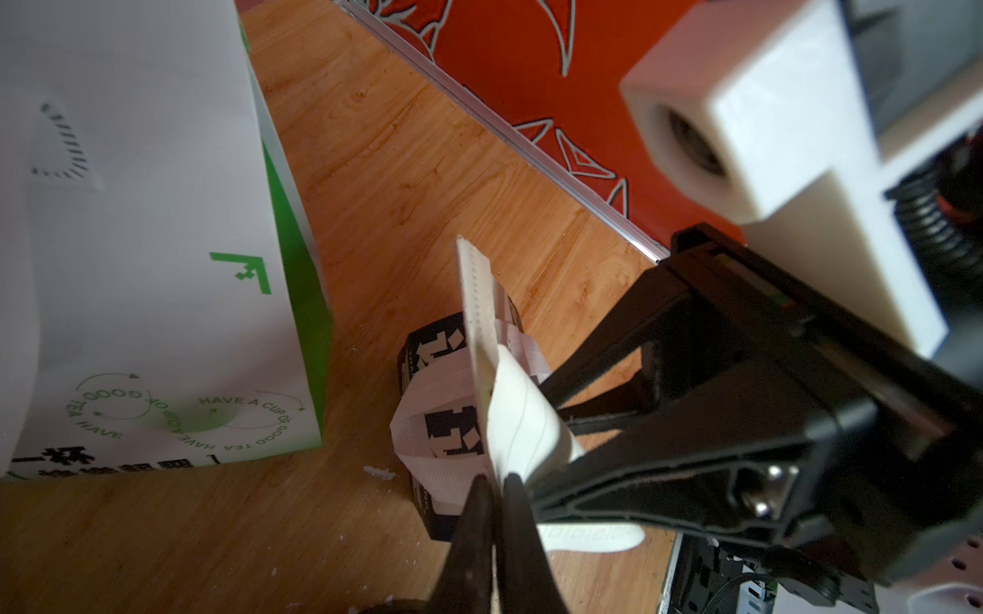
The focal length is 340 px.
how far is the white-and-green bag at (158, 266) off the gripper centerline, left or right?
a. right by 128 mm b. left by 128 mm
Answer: b. left by 128 mm
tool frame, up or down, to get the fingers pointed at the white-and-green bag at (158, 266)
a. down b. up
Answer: b. up
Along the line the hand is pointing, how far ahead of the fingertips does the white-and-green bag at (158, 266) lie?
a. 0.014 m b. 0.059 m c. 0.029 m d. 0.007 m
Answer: b. 0.059 m
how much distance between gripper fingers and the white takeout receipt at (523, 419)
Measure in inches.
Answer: 0.8 in.
